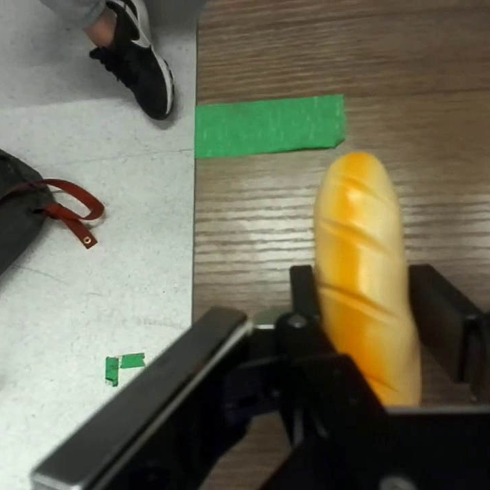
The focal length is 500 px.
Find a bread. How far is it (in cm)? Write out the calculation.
Position in the image: (358, 251)
Opposite edges: (317, 288), (408, 275)
Apparent span = √((408 - 317)² + (288 - 275)²) = 92 px
Actual span ≈ 2.8 cm
Depth = focal length × actual span / apparent span = 500 × 2.8 / 92 = 15.2 cm
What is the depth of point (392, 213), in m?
0.157
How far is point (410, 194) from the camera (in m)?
0.193
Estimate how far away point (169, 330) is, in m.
0.913
